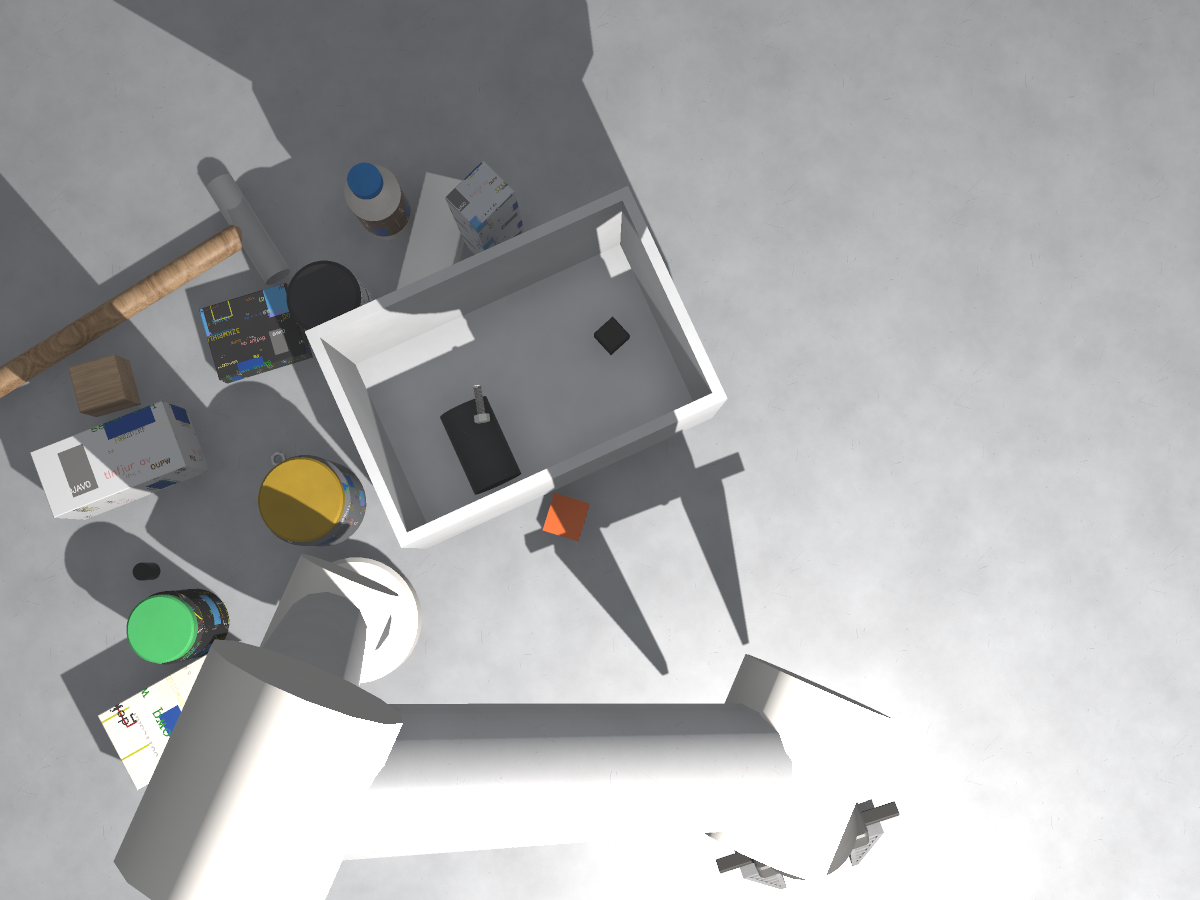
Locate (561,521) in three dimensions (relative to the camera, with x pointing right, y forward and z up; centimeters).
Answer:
(-3.6, 129.7, -6.8)

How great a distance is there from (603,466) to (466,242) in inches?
9.82

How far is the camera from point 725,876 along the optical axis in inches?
50.79

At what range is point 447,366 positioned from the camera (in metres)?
1.32

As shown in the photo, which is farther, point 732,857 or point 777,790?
point 732,857

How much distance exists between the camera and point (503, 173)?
1341mm

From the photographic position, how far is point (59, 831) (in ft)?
4.25

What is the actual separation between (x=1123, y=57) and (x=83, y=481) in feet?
3.51

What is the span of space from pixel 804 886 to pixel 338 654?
65.4cm

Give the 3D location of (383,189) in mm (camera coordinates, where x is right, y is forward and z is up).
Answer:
(-194, 1228, 233)

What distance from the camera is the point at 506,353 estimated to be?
1.32 m

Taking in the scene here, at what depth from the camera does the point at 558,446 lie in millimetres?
1318

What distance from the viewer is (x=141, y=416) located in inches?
49.08

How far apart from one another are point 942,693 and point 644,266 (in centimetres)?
49.3

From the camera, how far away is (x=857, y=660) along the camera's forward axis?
130.5 cm

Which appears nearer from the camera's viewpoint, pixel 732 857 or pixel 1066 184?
pixel 732 857

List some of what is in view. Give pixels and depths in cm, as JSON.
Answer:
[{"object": "box", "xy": [485, 209], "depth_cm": 114.9}]

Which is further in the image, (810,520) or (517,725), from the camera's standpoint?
(810,520)
